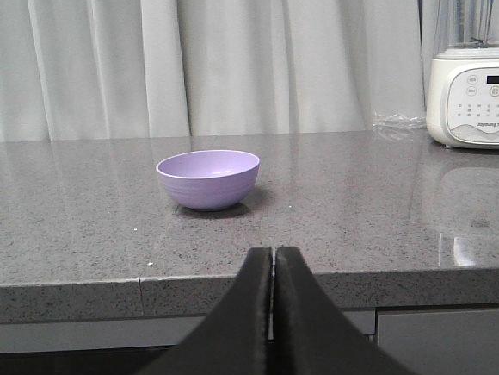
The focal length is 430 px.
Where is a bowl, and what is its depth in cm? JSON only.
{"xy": [211, 180], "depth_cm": 49.0}
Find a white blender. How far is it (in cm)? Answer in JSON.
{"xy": [490, 78], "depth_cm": 71.7}
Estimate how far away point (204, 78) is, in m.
0.984
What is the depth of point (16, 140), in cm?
99.7
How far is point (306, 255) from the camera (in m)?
0.425
